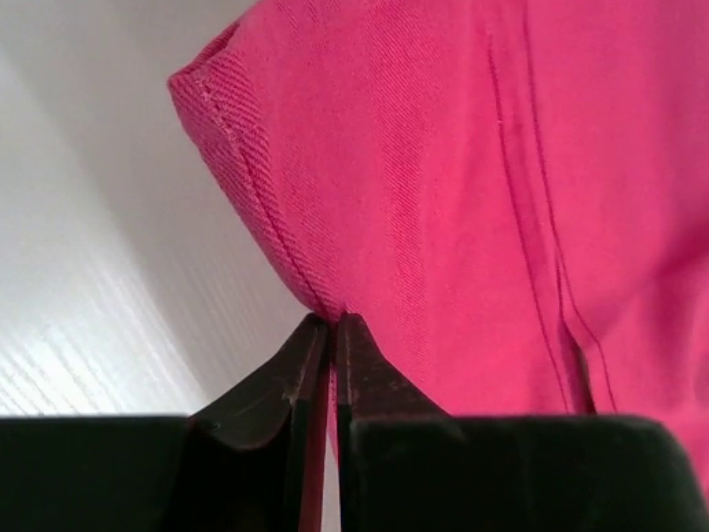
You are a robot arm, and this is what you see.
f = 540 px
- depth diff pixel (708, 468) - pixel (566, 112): 150 millimeters
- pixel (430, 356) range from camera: 276 millimeters
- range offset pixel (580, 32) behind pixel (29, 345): 59 millimeters
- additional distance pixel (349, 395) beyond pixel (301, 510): 21 millimeters
